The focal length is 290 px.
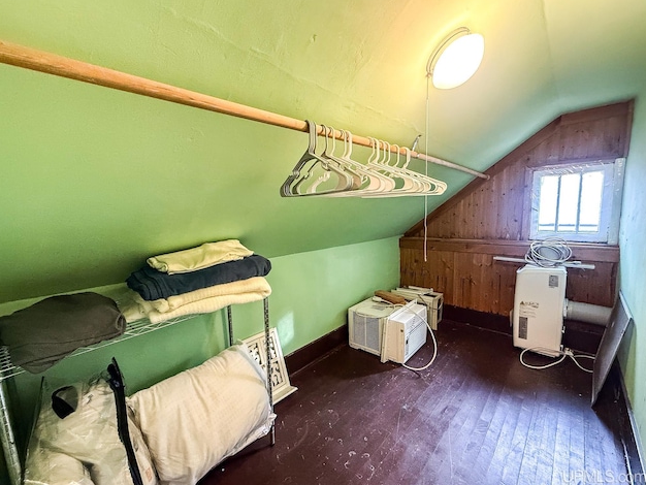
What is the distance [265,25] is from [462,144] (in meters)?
1.72

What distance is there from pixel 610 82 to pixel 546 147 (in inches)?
28.8

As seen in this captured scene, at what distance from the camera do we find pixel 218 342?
1.87 meters

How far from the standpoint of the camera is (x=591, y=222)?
256 cm

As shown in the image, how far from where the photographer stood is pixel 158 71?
722 mm

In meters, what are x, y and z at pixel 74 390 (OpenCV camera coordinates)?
(-0.98, 0.59, 1.13)

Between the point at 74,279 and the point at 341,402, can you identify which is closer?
the point at 74,279

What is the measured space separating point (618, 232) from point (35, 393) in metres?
3.93

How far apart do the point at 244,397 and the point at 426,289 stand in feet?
7.89

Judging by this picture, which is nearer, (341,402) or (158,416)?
(158,416)

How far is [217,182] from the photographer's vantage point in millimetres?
1163

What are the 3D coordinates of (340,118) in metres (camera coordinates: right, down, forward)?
(0.07, -0.53, 1.22)

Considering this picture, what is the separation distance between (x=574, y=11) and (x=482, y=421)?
2.16m

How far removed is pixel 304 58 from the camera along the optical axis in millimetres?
878

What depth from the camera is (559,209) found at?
2.68 m

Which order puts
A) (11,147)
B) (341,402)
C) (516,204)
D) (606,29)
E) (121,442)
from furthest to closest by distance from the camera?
1. (516,204)
2. (341,402)
3. (606,29)
4. (121,442)
5. (11,147)

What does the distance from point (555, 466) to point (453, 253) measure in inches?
79.8

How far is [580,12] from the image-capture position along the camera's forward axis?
1225mm

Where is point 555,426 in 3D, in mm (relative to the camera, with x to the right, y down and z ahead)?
(1399, 1108, 1719)

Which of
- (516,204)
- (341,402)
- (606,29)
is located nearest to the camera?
(606,29)

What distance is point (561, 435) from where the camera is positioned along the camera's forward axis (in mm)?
1650

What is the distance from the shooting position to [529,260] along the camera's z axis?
265 centimetres

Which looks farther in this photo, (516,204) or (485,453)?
(516,204)
